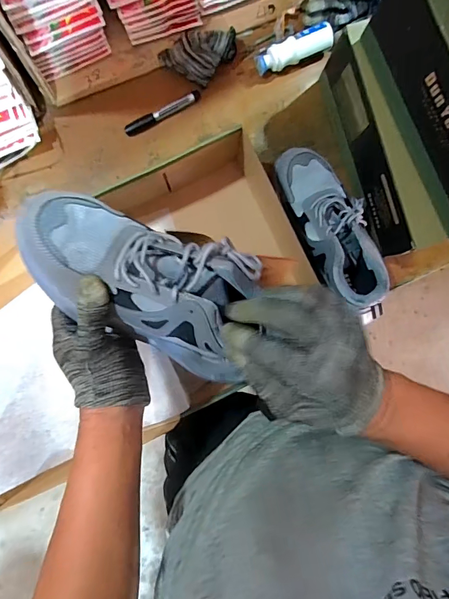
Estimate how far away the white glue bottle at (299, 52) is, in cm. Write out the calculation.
Opposite edges: (256, 68), (333, 32)
Physical size across the line of sight: about 14.0 cm
Apparent size = sqrt((333 - 256)^2 + (68 - 32)^2) = 85 px
Focal length: about 390 px
Depth = focal length * physical size / apparent size = 390 * 14.0 / 85 = 64.2 cm
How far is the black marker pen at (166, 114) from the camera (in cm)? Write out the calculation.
Opposite edges: (125, 133), (200, 95)
Physical size across the line of sight: about 13.8 cm
Apparent size = sqrt((200 - 125)^2 + (133 - 95)^2) = 84 px
Depth = focal length * physical size / apparent size = 390 * 13.8 / 84 = 64.1 cm
